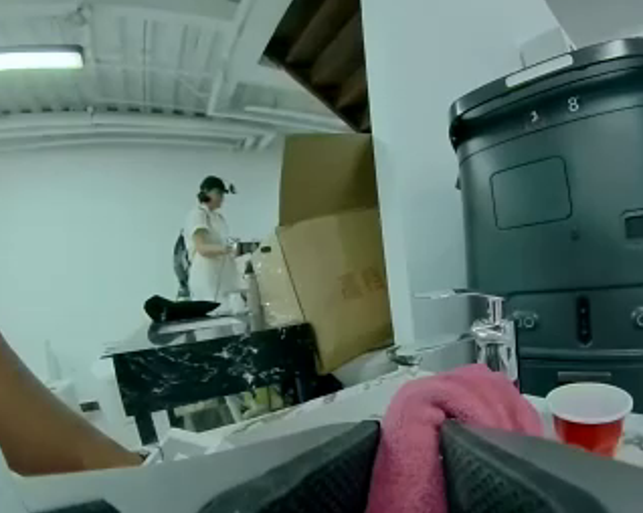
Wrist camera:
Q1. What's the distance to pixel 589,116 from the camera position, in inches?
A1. Roughly 14.8 inches from the viewpoint.

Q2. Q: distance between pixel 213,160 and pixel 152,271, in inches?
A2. It comes to 53.6 inches.

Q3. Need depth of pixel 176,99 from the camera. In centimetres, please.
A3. Pixel 176,99 sits about 302.2 centimetres away.

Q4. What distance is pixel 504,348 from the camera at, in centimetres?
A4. Maybe 23.9 centimetres.

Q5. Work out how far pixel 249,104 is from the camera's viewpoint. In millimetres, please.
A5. 2965 millimetres.

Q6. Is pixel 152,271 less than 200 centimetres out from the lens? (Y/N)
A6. N

